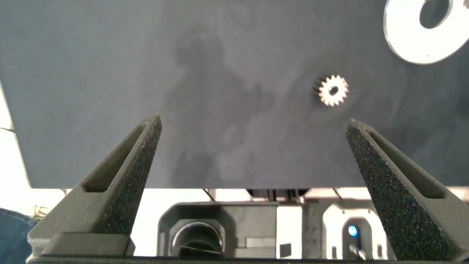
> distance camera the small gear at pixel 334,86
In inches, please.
It's 13.3 inches away.
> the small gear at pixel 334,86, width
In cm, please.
Just about 4.4 centimetres.
